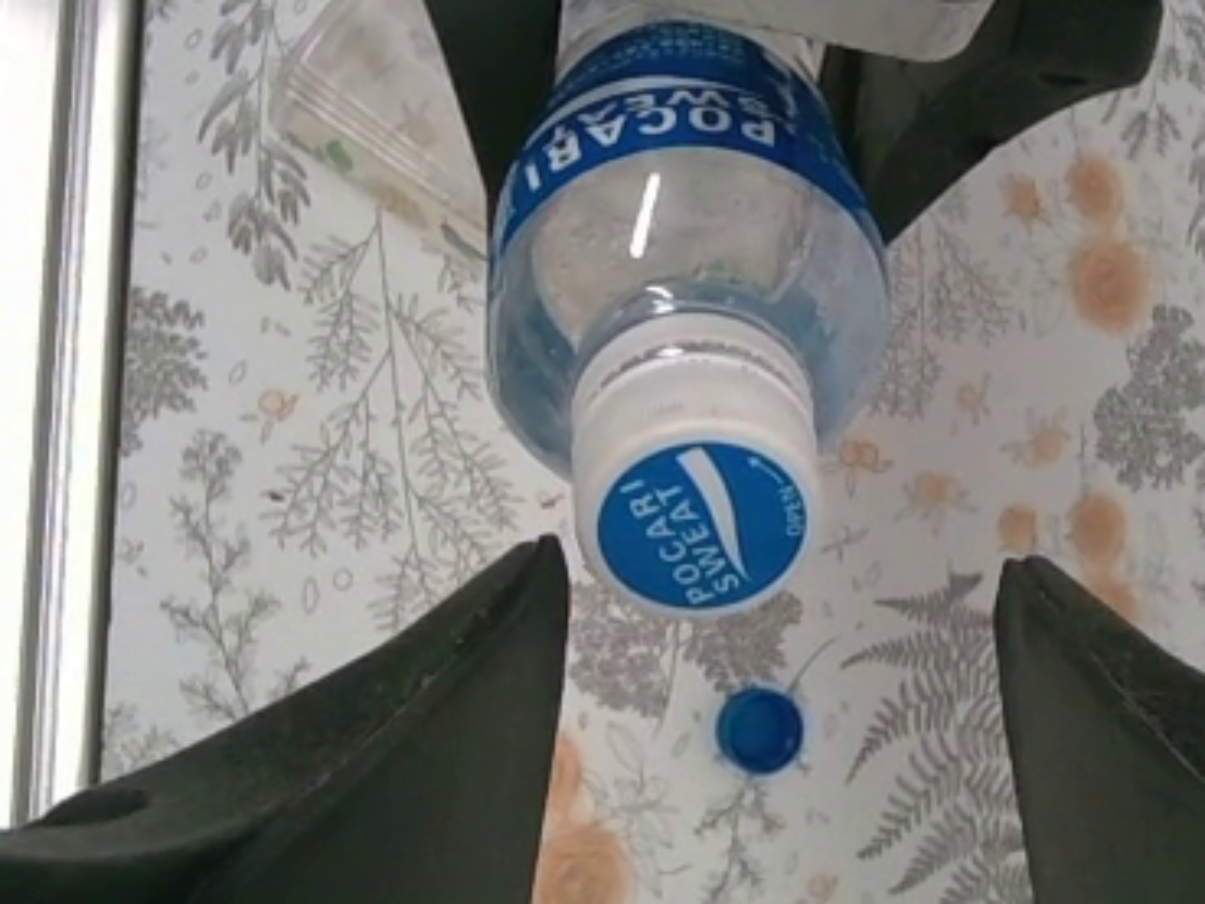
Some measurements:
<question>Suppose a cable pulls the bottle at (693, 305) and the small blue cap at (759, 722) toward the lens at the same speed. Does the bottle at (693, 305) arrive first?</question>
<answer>yes</answer>
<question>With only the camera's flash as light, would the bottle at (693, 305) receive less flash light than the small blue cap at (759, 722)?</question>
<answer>no</answer>
